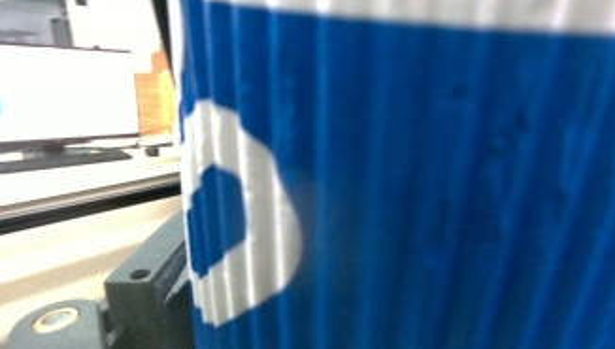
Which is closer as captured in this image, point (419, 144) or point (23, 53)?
point (419, 144)

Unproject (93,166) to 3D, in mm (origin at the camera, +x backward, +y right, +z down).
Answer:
(-1525, -760, -25)

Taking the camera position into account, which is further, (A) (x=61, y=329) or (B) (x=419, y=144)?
(A) (x=61, y=329)

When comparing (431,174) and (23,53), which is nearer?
(431,174)

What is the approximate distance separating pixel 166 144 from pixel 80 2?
172.8 cm

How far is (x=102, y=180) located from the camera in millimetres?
1364

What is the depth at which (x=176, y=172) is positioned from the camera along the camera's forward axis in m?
1.435

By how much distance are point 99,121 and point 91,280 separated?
61.7 centimetres

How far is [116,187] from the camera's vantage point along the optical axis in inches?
49.41

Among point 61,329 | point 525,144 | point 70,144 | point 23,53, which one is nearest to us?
point 525,144

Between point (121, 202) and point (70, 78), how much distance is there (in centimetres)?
69.3

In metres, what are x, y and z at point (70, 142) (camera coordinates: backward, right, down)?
(-1.664, -0.912, -0.122)

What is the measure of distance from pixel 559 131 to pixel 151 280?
64 millimetres

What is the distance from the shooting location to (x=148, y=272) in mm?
73

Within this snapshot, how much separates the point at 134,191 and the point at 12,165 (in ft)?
1.803

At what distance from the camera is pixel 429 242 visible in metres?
0.044

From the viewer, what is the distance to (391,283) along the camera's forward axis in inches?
1.84

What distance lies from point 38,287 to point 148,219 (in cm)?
43.1

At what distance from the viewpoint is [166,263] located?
0.075 metres

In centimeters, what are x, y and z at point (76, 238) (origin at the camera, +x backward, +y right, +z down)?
(-150.3, -81.5, 22.9)

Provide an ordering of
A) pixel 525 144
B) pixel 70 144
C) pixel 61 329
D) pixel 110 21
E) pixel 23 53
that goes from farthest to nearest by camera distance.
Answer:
pixel 110 21 > pixel 70 144 > pixel 23 53 > pixel 61 329 > pixel 525 144

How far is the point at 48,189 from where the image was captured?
1.247 metres

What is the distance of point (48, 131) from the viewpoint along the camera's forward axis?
1.599 metres
